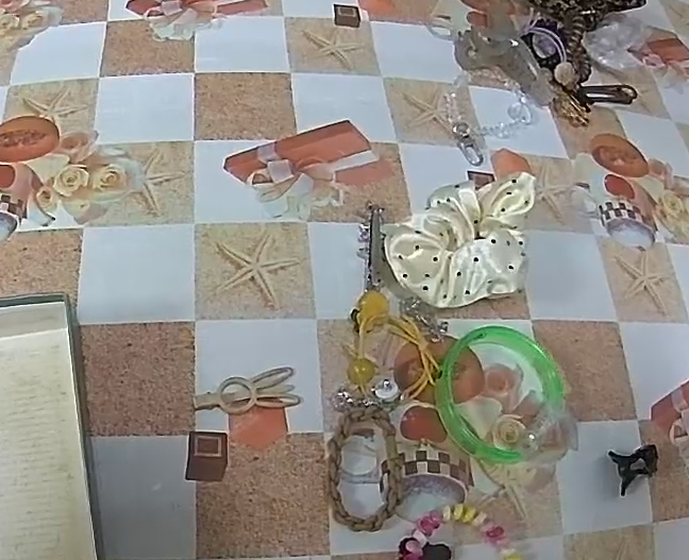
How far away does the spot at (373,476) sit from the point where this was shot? 326 millimetres
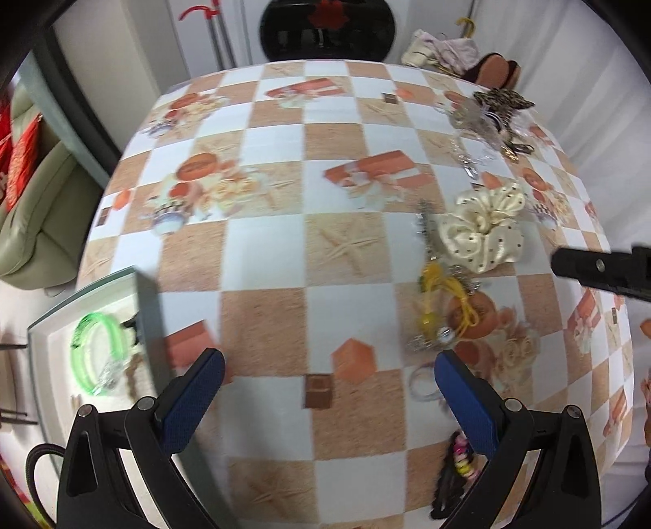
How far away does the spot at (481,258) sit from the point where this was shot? 166 millimetres
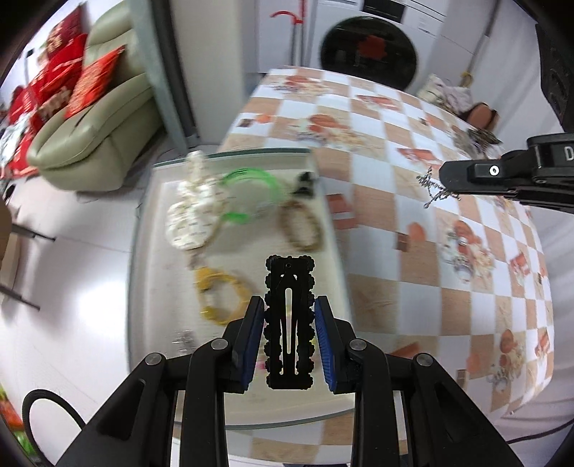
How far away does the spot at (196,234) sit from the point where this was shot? 206 millimetres
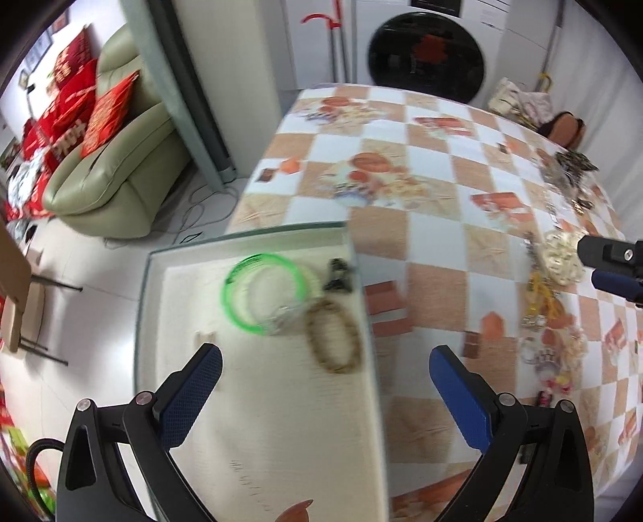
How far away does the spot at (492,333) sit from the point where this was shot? 198 millimetres
